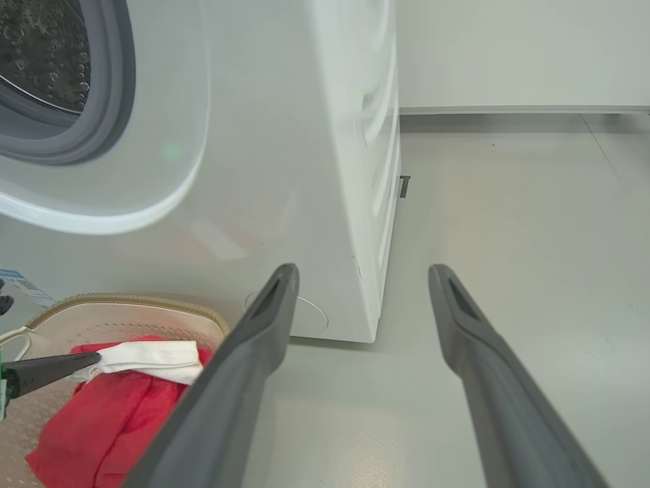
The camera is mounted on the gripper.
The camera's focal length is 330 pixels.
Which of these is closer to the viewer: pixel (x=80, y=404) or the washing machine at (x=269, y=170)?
Looks like the washing machine at (x=269, y=170).
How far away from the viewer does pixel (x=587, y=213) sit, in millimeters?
Roughly 553 millimeters from the viewpoint.
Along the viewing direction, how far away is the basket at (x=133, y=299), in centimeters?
Estimated at 39.8 centimeters.
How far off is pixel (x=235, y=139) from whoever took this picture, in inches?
Looks like 9.3 inches.
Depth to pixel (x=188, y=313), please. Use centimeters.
I'd say 37.4 centimeters.
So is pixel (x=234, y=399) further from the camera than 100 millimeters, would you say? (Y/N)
N.
